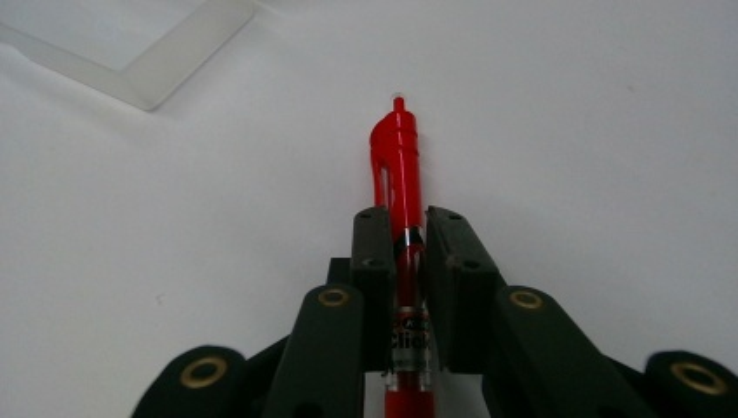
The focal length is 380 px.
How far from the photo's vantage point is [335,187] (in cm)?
12.7

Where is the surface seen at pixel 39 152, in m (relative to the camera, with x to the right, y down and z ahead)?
(-0.121, -0.021, 0.138)

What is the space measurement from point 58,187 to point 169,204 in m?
0.042

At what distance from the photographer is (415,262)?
0.291ft

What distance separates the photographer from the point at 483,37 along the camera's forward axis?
0.160m

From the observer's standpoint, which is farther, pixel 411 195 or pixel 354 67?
pixel 354 67

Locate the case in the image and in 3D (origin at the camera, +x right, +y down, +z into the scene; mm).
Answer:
[174,60], at (-76, -58, 148)

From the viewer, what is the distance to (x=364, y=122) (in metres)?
0.140

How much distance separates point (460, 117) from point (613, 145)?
54 mm

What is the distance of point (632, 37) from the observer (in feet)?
0.517

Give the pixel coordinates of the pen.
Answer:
(397, 148)

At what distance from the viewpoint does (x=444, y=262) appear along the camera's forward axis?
7.3 cm

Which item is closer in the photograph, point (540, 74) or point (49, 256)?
point (49, 256)

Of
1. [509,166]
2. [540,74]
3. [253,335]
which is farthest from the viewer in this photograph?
[540,74]

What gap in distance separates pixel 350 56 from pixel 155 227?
9.9cm

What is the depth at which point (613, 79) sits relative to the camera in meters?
0.147

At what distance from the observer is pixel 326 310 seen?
0.204 feet

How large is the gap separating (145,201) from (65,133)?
5.0 cm

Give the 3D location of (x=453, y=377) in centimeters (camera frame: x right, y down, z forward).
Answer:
(1.9, 3.8, 8.4)
